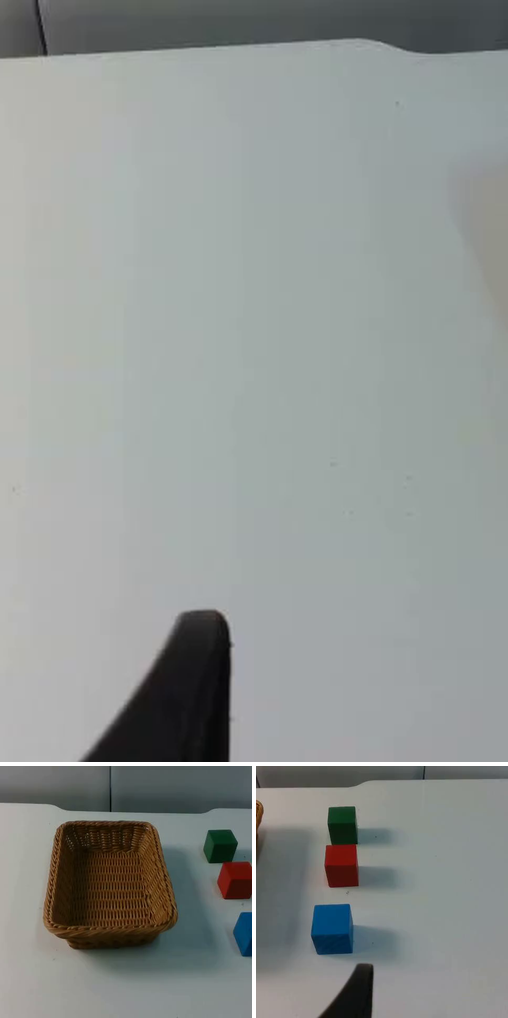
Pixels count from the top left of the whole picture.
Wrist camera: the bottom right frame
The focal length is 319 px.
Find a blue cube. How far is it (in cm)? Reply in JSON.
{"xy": [332, 928], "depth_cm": 41.9}
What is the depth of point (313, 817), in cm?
67.7
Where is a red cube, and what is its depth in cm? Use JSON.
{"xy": [342, 865], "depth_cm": 49.7}
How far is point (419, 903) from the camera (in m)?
0.512
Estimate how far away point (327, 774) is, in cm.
80.3
